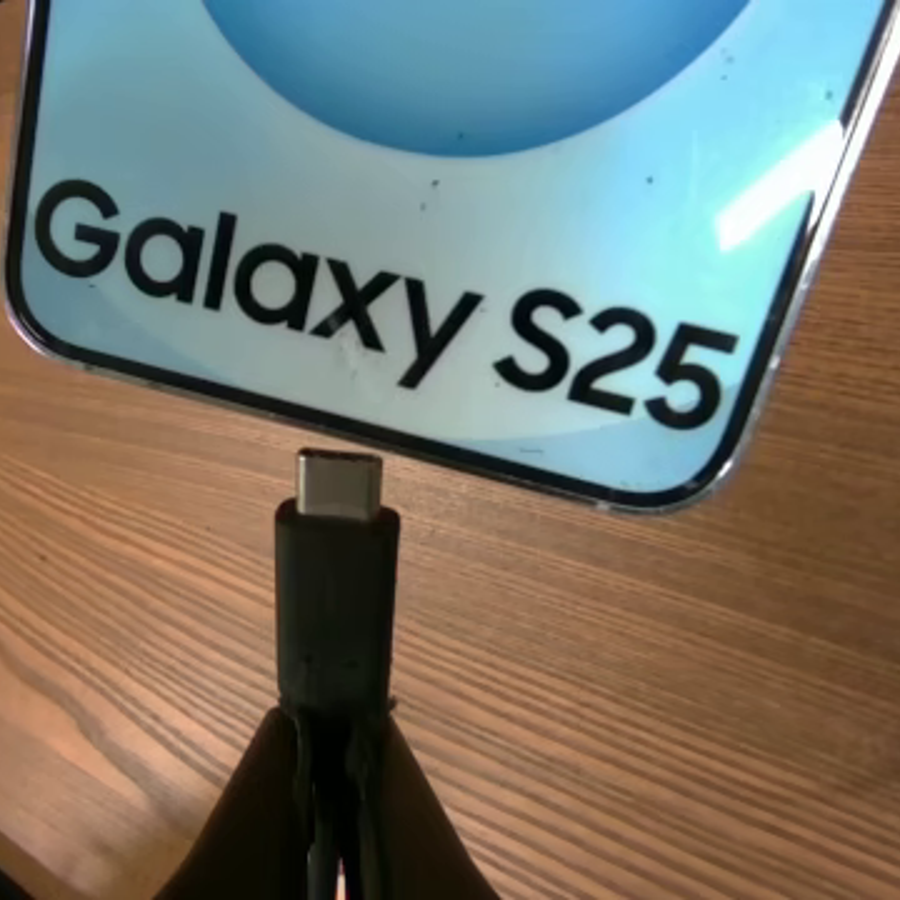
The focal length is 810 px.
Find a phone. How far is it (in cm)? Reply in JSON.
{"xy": [426, 226], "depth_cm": 6.9}
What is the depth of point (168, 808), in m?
0.411
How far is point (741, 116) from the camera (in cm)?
6.2
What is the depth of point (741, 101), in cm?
6.2
